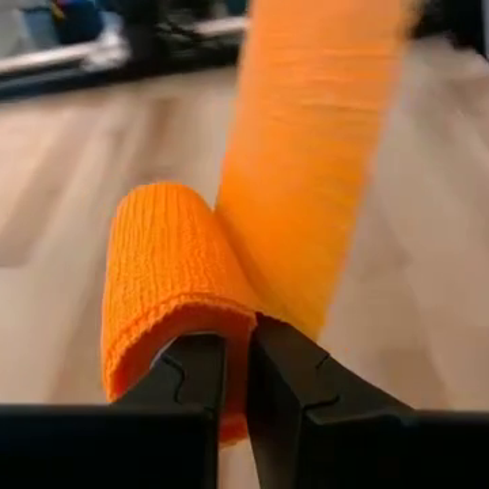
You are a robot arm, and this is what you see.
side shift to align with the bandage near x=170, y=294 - left by 1.3 cm
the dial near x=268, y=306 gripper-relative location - not visible
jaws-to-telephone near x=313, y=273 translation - can't see any telephone
